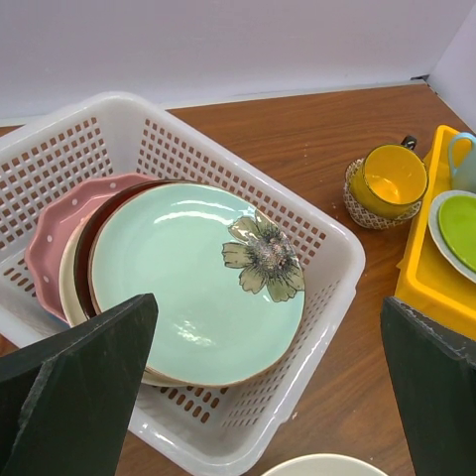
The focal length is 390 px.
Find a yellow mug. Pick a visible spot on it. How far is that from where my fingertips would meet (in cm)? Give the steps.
Where the fingertips would meet: at (266, 305), depth ≈ 14.8 cm
Yellow mug: at (391, 180), depth ≈ 53.7 cm
Forward = object depth − fingertip depth = 53.7 − 14.8 = 38.9 cm
Right of the fingertips ≈ 15.1 cm
Down from the fingertips ≈ -10.8 cm
Straight-line distance = √(forward² + right² + down²) = √(38.9² + 15.1² + (-10.8)²) = 43.1 cm
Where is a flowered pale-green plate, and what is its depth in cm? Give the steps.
Pixel: (187, 243)
Edge pixels: (133, 200), (269, 366)
Apparent span = √((269 − 133)² + (366 − 200)²) = 215 px
Actual span ≈ 19.1 cm
Distance = focal length × actual span / apparent span = 390 × 19.1 / 215 = 34.6 cm
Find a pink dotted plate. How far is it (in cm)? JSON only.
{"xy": [66, 212], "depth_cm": 39.3}
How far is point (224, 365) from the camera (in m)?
0.312
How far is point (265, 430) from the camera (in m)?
0.276
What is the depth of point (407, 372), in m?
0.116
